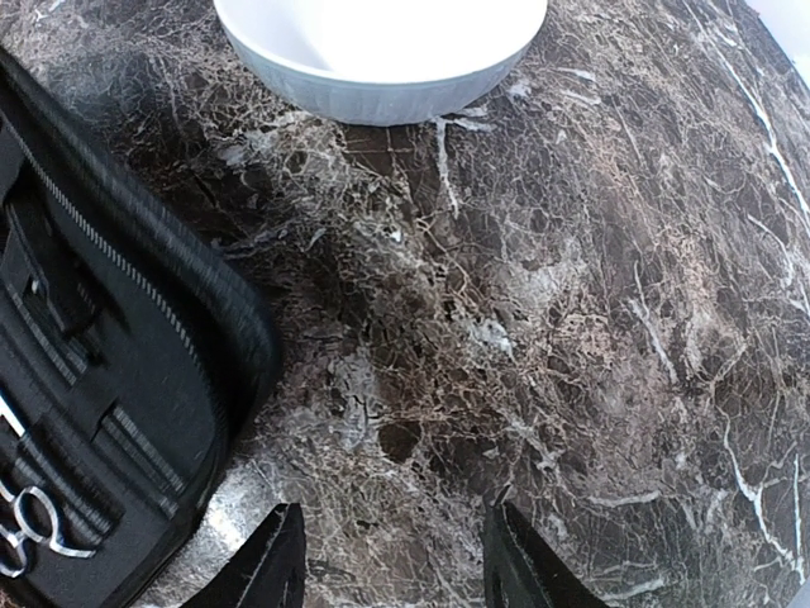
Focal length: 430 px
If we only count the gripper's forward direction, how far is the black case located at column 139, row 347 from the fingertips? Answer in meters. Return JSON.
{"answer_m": 0.060}

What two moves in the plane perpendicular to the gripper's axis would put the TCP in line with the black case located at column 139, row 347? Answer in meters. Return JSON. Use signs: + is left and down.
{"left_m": 0.096, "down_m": -0.011}

